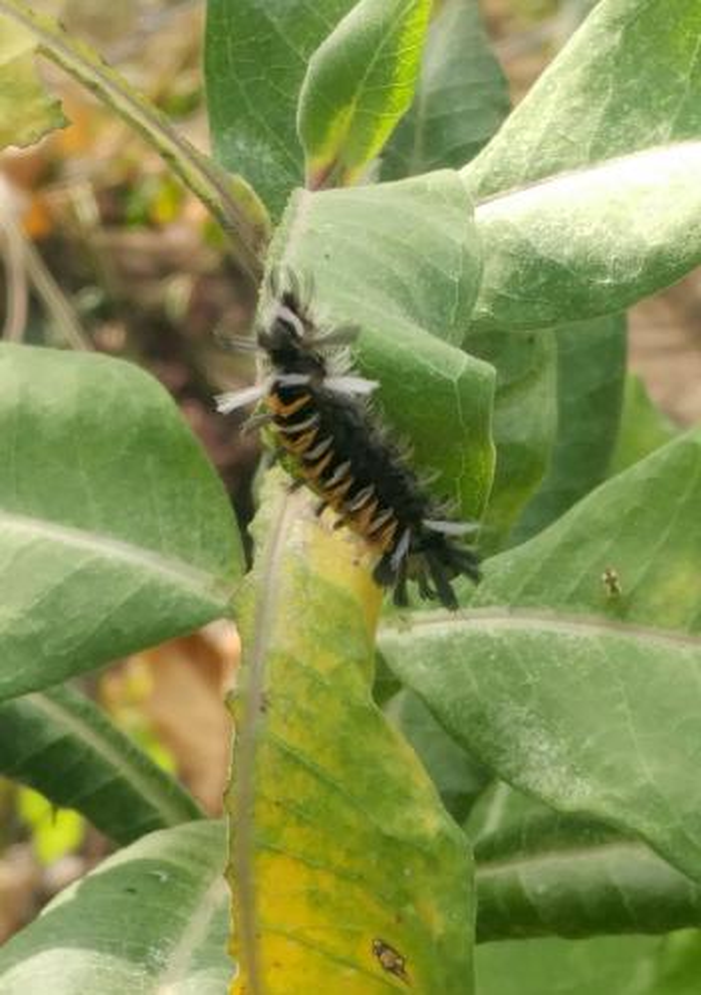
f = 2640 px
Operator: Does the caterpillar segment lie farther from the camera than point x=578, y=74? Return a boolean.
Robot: False
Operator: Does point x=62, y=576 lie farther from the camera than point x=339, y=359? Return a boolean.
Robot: True
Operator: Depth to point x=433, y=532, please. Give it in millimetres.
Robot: 242 mm
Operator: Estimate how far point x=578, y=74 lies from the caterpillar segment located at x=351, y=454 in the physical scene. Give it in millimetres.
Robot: 61 mm
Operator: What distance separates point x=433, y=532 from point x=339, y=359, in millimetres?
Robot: 24 mm
